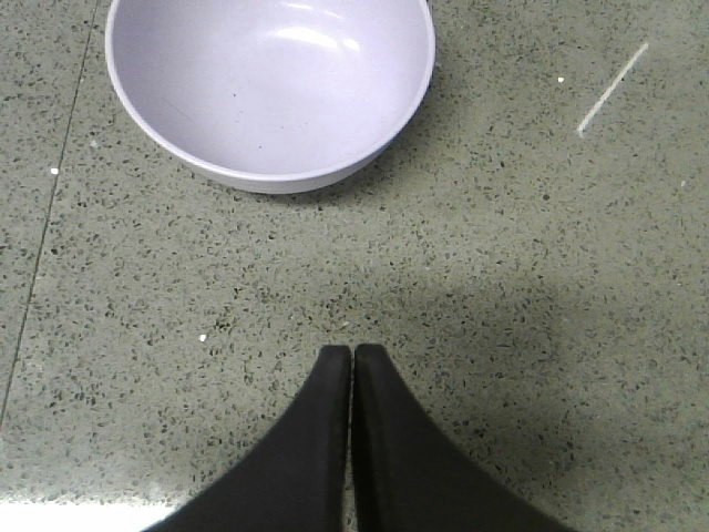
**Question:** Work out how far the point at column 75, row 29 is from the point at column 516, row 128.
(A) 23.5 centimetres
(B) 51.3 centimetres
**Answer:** (A) 23.5 centimetres

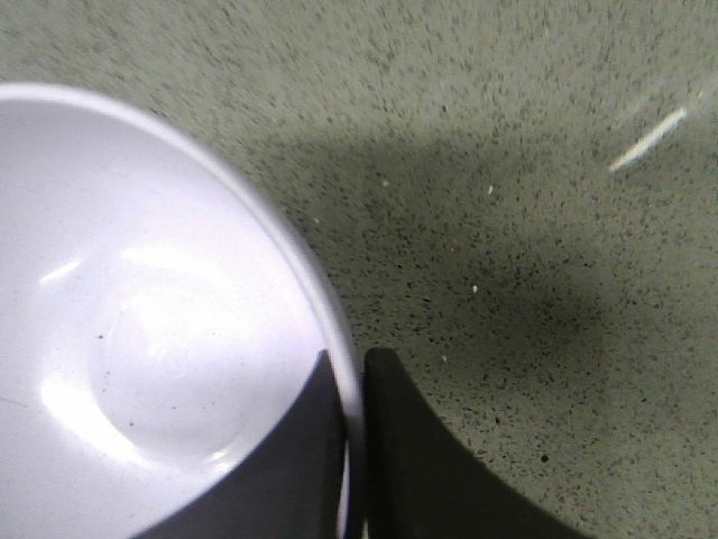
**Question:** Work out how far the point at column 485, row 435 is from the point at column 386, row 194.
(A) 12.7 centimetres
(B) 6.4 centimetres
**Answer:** (A) 12.7 centimetres

